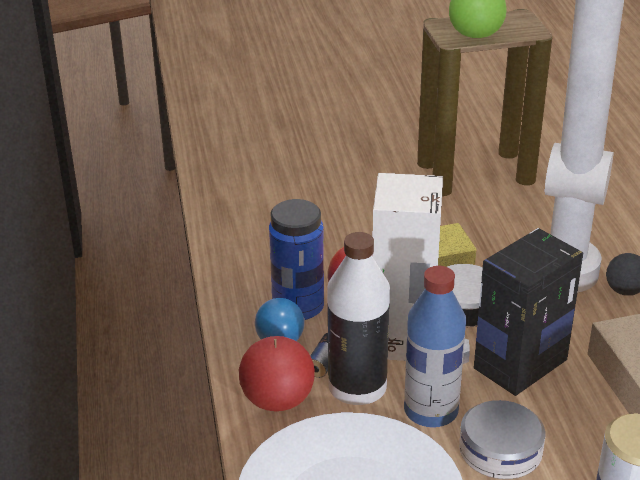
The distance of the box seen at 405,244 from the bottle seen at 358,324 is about 10 cm.
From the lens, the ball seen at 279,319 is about 129 cm away.
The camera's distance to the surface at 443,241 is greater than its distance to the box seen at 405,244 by 21 cm.
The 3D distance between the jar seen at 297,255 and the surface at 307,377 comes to 16 cm.
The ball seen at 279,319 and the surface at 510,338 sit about 26 cm from each other.
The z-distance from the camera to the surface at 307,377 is 121 cm.
